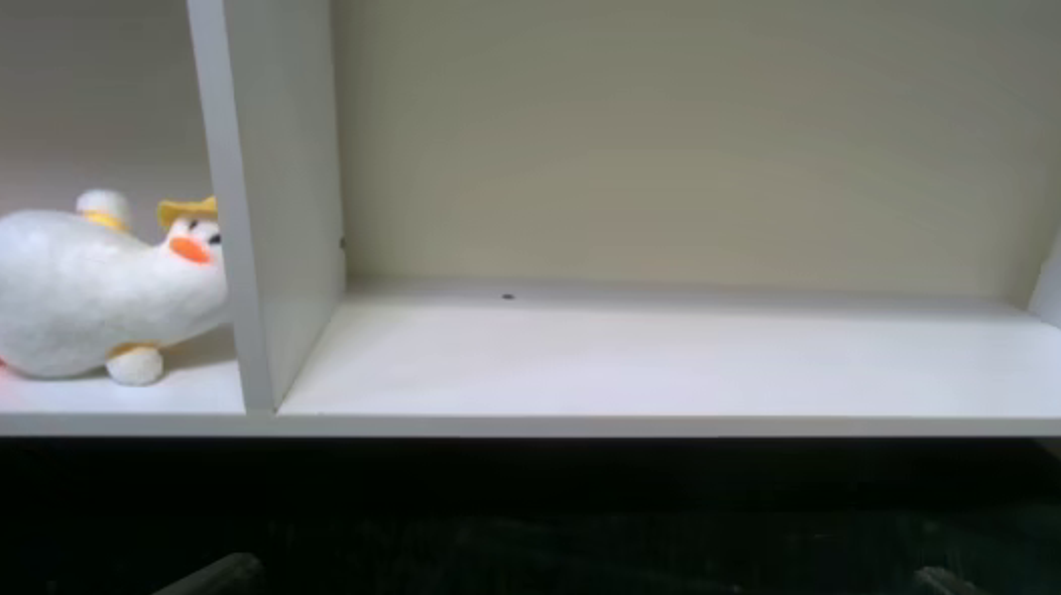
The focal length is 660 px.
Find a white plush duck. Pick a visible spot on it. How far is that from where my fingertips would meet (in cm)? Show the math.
Where the fingertips would meet: pixel (587, 572), depth ≈ 9.9 cm
White plush duck: pixel (85, 295), depth ≈ 29.1 cm
Forward = object depth − fingertip depth = 29.1 − 9.9 = 19.2 cm
Right of the fingertips ≈ -22.2 cm
Down from the fingertips ≈ -6.3 cm
Total distance = √(forward² + right² + down²) = √(19.2² + (-22.2)² + (-6.3)²) = 30.0 cm
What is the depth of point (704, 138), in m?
0.449
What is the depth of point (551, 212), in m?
0.463
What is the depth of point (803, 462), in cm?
46.6
